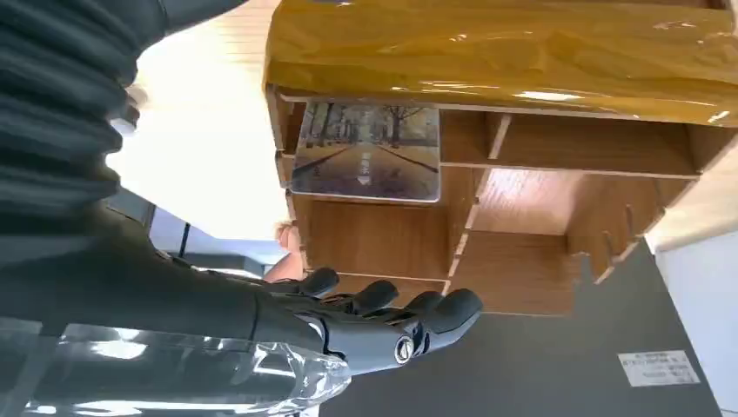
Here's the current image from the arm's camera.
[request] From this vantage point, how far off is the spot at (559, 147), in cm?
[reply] 17.1 cm.
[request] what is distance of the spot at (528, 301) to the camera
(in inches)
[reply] It's 10.3 in away.
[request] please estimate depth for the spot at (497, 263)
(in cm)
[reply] The camera is 27.3 cm from the spot at (497, 263).
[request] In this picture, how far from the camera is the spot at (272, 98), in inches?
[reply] Its depth is about 5.9 in.
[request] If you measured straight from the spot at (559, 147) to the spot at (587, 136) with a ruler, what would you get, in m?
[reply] I'd say 0.016 m.
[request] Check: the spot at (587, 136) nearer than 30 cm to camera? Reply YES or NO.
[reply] YES
